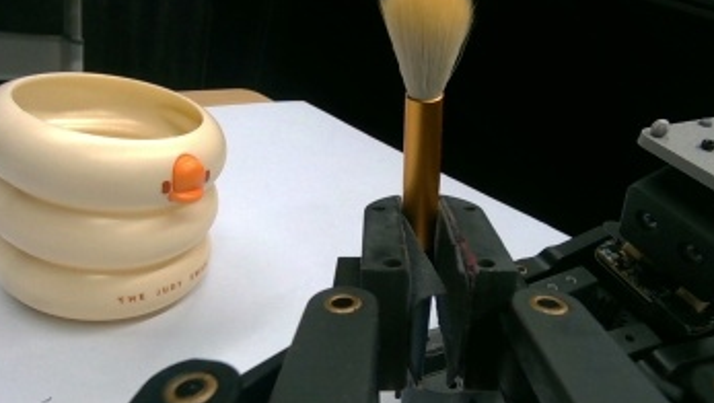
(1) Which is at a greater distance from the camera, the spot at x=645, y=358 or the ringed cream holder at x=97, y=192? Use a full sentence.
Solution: Of the spot at x=645, y=358 and the ringed cream holder at x=97, y=192, the one with the larger depth is the ringed cream holder at x=97, y=192.
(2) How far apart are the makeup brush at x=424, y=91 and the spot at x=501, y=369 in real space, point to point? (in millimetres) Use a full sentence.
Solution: The distance from the makeup brush at x=424, y=91 to the spot at x=501, y=369 is 55 millimetres.
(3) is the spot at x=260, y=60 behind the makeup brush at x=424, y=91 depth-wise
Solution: yep
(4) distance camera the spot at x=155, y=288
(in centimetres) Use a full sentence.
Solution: Looking through the camera, the spot at x=155, y=288 is about 22.5 centimetres away.
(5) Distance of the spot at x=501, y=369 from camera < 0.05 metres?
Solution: nope
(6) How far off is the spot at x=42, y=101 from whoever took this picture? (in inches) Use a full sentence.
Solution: In camera coordinates, the spot at x=42, y=101 has a depth of 8.8 inches.
